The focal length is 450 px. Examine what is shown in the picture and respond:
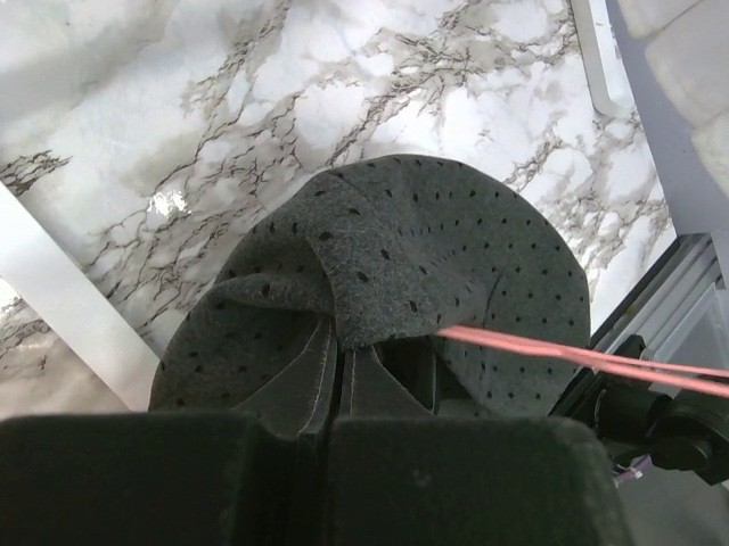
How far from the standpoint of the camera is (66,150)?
0.816ft

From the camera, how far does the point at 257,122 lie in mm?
303

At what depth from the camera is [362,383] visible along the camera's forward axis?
0.302ft

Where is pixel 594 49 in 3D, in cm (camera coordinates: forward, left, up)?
(46.6, -23.9, 24.2)

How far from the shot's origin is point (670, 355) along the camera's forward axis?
577 millimetres

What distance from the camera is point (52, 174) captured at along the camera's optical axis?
0.806 feet

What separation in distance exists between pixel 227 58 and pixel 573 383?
0.455 metres

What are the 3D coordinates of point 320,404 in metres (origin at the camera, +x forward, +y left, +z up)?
(0.082, 0.009, -0.023)

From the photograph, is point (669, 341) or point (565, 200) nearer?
point (565, 200)

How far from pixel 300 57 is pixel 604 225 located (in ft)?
1.244

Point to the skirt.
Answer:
(456, 262)

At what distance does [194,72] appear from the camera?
28.2 cm

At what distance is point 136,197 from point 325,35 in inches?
7.07

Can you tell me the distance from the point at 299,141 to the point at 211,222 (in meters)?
0.086

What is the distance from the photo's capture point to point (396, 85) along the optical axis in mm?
359

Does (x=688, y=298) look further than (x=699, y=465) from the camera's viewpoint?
Yes

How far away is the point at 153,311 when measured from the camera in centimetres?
27.3

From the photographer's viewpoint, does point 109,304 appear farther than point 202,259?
No
